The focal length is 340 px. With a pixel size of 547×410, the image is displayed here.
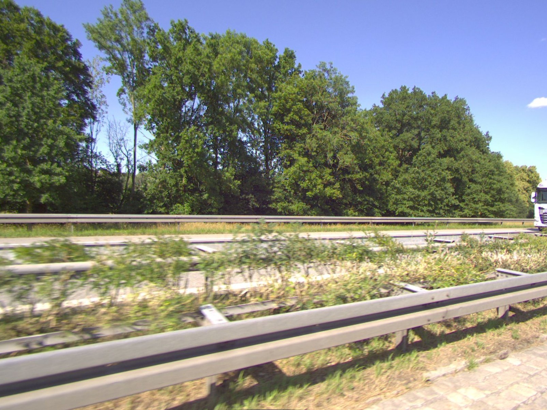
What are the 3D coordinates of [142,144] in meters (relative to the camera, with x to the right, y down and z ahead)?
(-15.16, -6.75, 38.89)

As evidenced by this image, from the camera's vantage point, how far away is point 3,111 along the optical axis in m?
21.0

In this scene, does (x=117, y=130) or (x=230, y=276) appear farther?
(x=117, y=130)

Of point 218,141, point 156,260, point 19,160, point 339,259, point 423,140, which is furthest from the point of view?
point 423,140

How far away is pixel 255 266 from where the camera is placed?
126 inches

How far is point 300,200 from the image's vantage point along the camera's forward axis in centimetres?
4525

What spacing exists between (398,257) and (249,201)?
37.6m

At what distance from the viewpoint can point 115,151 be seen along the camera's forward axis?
141ft

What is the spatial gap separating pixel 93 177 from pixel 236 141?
738 inches

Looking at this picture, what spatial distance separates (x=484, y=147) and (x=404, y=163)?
78.7 feet

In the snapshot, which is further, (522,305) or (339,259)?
(522,305)

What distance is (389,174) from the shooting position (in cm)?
5571

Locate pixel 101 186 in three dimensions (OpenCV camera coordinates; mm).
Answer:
(-22336, -2285, 43578)

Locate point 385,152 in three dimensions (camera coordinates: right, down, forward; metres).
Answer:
(18.61, -8.38, 56.19)

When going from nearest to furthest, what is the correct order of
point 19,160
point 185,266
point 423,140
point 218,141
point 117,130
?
point 185,266, point 19,160, point 218,141, point 117,130, point 423,140

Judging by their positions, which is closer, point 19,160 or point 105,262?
point 105,262

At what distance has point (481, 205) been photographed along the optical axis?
5564 centimetres

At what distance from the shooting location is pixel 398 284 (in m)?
3.27

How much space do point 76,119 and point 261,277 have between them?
3350cm

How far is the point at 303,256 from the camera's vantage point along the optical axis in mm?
3511

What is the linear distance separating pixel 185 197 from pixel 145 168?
18.1ft

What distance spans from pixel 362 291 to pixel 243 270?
106cm

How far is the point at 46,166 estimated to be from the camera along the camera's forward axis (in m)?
21.9
